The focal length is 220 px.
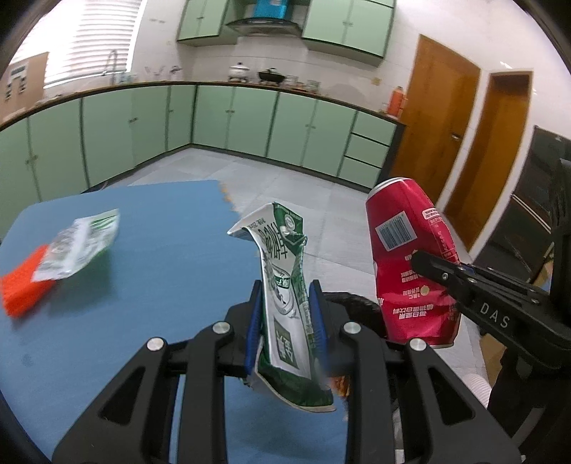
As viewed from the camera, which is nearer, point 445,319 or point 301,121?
point 445,319

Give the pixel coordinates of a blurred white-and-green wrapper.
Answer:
[80, 245]

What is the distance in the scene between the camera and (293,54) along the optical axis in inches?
73.70

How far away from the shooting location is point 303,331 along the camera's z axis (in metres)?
0.11

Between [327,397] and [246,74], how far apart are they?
8.528 ft

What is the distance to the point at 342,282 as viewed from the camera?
1.01m

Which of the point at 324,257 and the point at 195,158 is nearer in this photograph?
the point at 324,257

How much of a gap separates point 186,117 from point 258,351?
2482mm

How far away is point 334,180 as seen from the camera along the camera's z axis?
2.05 m

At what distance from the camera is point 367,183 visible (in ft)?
6.50

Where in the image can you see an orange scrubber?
[23,286]

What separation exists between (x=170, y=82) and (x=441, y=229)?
88.65 inches

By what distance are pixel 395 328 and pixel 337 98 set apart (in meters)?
2.52

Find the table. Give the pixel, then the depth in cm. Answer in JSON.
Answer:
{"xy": [118, 286], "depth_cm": 19.5}

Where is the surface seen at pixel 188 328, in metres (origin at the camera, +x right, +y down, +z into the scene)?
(-0.095, 0.092, 0.183)

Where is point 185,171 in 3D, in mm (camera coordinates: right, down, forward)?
(-867, -531, 1679)

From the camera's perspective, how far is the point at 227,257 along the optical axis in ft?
0.88

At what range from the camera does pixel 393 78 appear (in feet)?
5.76

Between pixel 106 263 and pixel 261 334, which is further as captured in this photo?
pixel 106 263

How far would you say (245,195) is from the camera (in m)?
1.50
